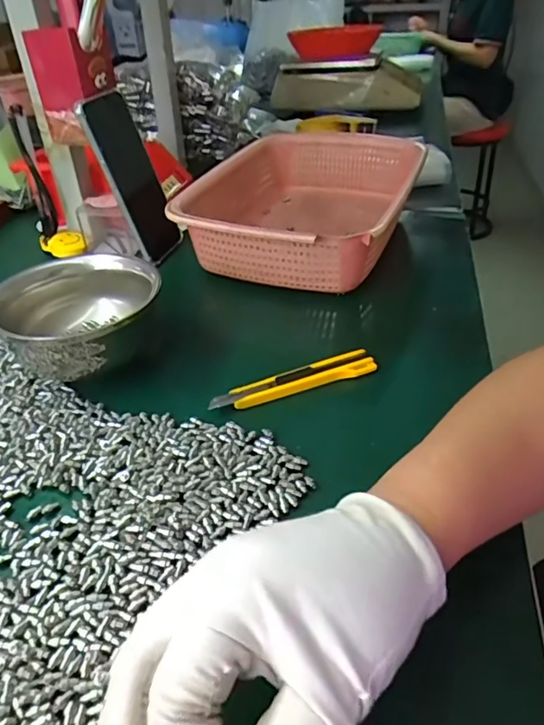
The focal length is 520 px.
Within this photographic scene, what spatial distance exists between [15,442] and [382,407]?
0.827 ft

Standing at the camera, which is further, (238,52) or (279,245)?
(238,52)

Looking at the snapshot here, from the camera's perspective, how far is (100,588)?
0.263m

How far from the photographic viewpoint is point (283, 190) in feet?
2.282

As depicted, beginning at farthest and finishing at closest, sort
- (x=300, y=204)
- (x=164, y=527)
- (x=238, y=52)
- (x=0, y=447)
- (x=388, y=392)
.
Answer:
(x=238, y=52)
(x=300, y=204)
(x=388, y=392)
(x=0, y=447)
(x=164, y=527)

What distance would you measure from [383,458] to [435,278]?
0.854ft

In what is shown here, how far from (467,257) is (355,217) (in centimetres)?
19.0

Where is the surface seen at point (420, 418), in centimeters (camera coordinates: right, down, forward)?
(10.4, 3.9, 36.1)

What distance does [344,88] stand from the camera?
3.736 feet

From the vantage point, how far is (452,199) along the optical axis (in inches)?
26.94

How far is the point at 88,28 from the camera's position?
1.542 feet

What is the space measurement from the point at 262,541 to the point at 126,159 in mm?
489

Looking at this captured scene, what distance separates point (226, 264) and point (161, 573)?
0.314 meters

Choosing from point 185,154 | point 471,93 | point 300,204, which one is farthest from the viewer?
point 471,93

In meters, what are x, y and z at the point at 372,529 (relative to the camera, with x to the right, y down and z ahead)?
(0.037, 0.062, 0.192)

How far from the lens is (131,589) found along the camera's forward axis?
261mm

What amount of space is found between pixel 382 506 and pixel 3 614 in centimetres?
19.4

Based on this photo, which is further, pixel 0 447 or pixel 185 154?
pixel 185 154

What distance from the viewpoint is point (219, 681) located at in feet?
0.492

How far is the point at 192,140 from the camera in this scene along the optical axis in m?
0.837

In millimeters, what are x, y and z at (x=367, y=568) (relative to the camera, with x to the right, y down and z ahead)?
(33, 71, 177)

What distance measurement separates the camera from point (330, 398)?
380mm

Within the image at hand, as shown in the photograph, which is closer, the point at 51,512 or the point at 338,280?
the point at 51,512
